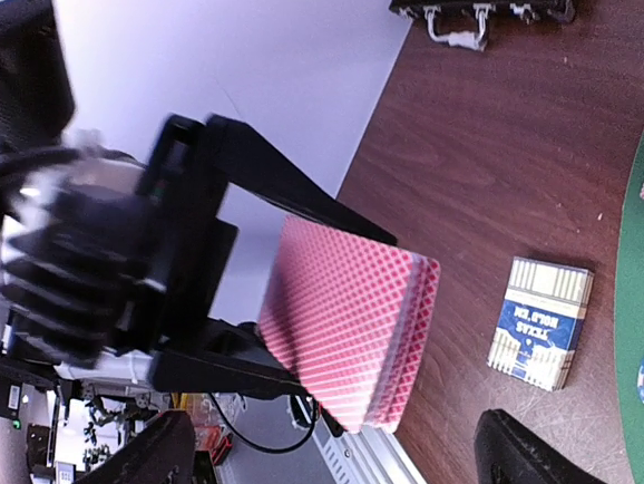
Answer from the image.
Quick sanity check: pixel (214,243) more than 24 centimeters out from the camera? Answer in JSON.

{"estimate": false}

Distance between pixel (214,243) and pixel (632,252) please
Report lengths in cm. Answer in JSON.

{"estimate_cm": 27.0}

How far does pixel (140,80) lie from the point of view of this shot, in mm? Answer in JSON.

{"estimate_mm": 450}

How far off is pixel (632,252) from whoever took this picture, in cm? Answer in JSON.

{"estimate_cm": 20.3}

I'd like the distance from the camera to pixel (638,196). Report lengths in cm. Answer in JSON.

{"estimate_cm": 20.3}

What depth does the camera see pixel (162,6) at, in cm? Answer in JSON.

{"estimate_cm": 40.6}

